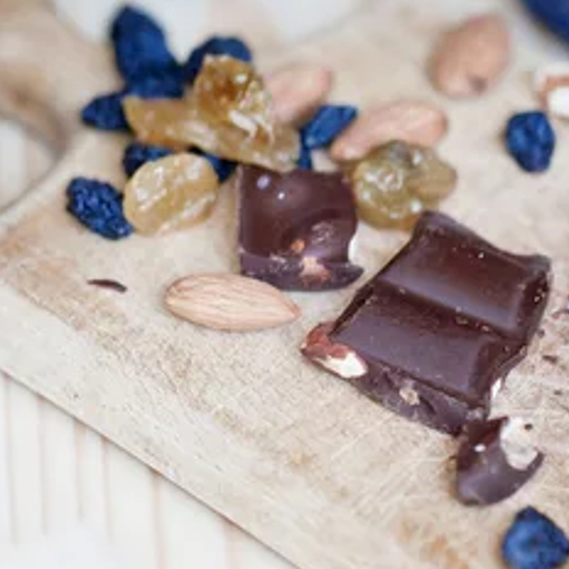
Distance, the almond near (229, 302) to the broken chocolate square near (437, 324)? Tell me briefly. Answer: Around 3.6cm, point to point.
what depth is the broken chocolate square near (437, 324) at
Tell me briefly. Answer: Somewhere near 46.2cm.
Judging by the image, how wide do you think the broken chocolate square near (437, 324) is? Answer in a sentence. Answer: I'd put it at 3.0cm.
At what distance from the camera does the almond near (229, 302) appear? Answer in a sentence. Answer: The camera is 47.4cm from the almond near (229, 302).
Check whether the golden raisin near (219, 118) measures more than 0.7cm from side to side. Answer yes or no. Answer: Yes.
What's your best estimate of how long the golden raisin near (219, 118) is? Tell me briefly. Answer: About 3.2cm, I think.
